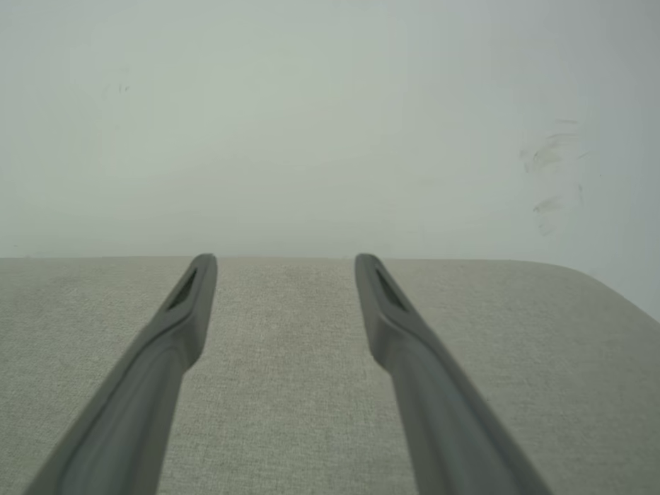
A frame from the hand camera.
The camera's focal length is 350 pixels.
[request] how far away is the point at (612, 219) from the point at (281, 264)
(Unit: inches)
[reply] Looks like 24.4 inches.
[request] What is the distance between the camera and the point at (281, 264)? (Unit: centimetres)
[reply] It's about 47.8 centimetres away.
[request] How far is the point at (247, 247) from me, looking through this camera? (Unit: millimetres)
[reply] 700 millimetres from the camera.
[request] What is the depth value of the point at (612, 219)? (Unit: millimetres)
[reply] 680 millimetres from the camera.
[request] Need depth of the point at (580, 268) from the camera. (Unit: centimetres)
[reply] Around 72.0 centimetres.
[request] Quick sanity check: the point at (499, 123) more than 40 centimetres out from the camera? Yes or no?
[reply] yes
